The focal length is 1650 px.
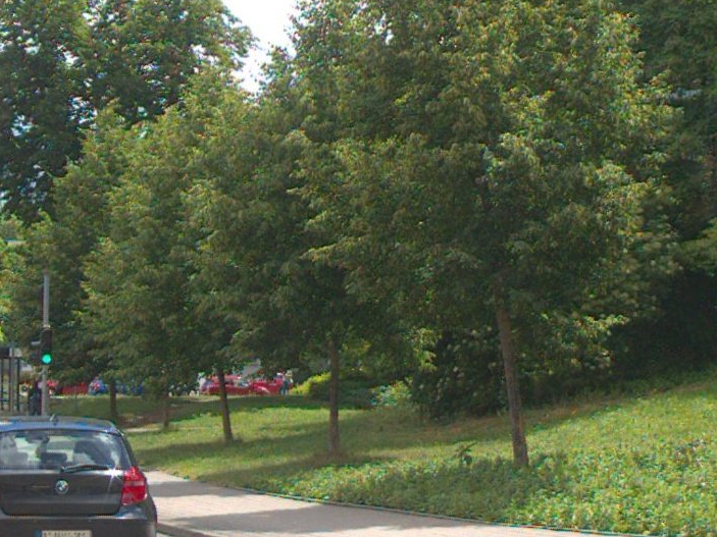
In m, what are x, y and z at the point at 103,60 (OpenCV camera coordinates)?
(-10.04, -7.78, 65.14)

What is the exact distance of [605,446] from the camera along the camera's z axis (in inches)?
1026

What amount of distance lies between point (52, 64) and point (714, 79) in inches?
1341

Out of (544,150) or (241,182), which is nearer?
(544,150)

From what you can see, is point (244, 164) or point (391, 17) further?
point (244, 164)

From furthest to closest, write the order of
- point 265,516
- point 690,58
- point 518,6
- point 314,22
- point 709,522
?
point 690,58 > point 314,22 > point 518,6 > point 265,516 > point 709,522

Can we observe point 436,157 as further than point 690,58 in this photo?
No

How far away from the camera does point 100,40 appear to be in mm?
66274

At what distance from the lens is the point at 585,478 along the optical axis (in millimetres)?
22055

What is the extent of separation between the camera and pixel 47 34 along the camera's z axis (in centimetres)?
6581

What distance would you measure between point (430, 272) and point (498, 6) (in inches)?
158

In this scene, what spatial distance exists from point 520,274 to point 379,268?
7436 millimetres

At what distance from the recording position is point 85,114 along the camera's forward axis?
7291cm

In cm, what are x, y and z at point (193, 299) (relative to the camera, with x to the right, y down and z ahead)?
(-389, 68, 3862)

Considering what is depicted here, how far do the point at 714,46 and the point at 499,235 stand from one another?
53.2 ft

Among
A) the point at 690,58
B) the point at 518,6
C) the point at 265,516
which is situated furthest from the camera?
the point at 690,58

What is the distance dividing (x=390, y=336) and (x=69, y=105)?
38.2 metres

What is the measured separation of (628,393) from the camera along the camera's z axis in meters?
35.8

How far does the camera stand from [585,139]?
23068 mm

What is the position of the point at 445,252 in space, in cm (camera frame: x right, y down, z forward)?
(120, -21, 2306)

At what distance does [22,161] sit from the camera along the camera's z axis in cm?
6684

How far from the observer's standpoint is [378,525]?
2031 cm

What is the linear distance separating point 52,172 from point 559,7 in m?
45.3
